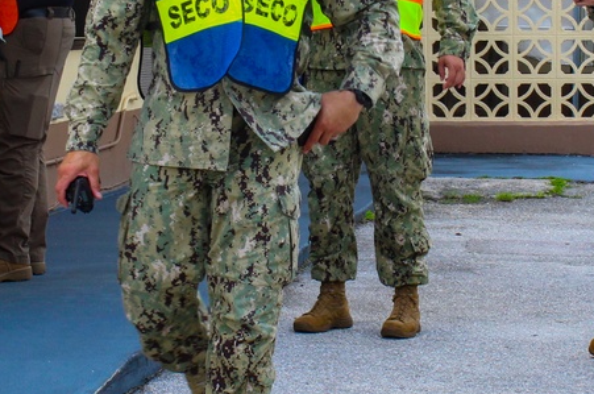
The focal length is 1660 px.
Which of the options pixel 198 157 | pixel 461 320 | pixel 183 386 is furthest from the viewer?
pixel 461 320

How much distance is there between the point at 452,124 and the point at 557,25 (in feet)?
3.89

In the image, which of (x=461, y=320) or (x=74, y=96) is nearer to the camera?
(x=74, y=96)

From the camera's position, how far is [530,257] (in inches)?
333

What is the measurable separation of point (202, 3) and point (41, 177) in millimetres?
3434

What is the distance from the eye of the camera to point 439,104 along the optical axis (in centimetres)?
1371

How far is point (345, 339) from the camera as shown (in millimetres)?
6222

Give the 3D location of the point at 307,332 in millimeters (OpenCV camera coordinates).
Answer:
(40, 514, 6317)

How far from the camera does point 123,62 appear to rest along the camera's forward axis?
4.12 metres

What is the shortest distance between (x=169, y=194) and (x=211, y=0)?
1.57ft

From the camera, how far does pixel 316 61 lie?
5.87 meters

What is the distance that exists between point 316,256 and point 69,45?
1812 millimetres

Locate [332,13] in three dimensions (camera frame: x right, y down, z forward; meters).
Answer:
(0.09, -0.47, 4.22)

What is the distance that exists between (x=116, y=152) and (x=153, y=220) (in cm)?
692

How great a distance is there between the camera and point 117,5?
4.05 m

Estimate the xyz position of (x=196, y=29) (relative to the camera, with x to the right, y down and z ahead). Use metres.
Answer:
(-0.24, -0.40, 3.99)

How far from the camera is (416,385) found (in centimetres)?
546

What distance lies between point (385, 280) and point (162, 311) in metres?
2.26

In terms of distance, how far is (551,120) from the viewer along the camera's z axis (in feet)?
44.6

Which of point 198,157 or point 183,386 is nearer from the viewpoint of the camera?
point 198,157

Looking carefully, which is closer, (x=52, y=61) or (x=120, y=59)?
(x=120, y=59)

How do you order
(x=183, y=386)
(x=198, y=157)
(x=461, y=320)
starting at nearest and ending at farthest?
(x=198, y=157) < (x=183, y=386) < (x=461, y=320)

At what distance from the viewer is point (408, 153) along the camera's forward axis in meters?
6.09
